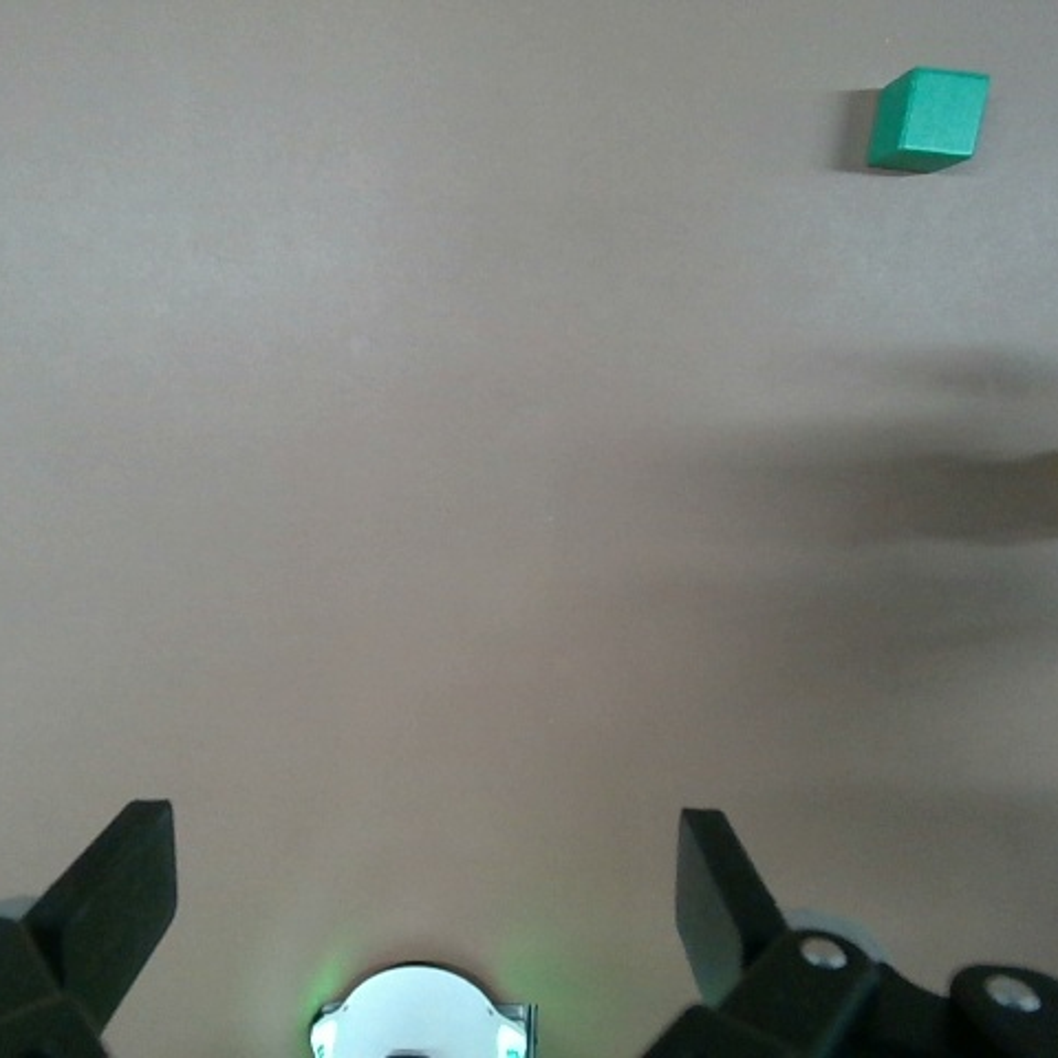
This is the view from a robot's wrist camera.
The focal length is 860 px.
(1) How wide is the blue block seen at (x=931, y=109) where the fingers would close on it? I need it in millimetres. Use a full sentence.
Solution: The true width of the blue block seen at (x=931, y=109) is 63 mm.
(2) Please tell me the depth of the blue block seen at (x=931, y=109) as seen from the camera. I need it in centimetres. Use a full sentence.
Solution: From where the picture was taken, the blue block seen at (x=931, y=109) is about 53.7 cm away.
